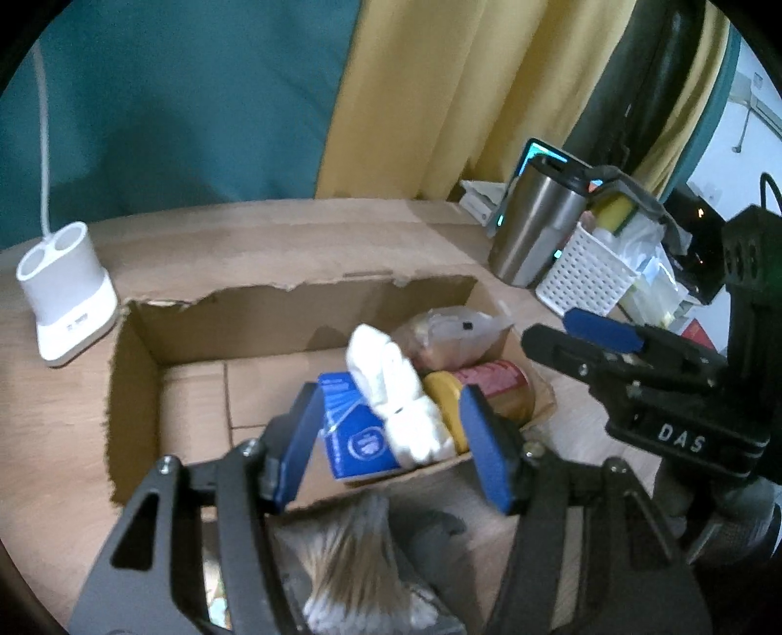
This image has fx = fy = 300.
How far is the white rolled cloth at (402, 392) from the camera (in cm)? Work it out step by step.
Real size ≈ 3.2 cm
Endpoints: (371, 409), (421, 383)
Apparent size = √((421 − 371)² + (409 − 383)²) = 56 px
Depth = focal length × real size ÷ apparent size = 300 × 3.2 ÷ 56 = 17.1 cm
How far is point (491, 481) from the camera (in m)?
0.076
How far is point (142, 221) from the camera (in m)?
0.279
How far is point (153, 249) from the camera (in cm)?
25.3
